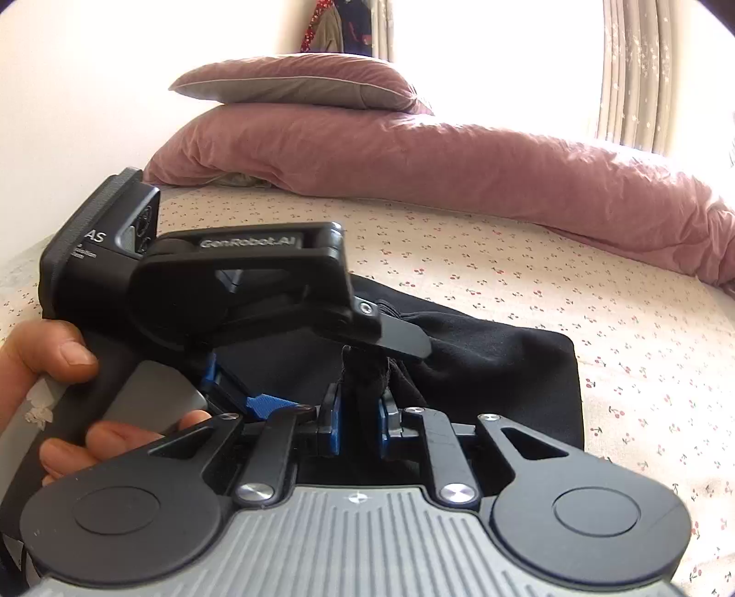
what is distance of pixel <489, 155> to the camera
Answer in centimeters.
54.5 cm
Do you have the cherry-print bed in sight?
yes
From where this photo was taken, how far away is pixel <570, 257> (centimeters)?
51.0 cm
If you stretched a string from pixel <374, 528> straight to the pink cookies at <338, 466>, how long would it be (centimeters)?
I can't see the pink cookies here.
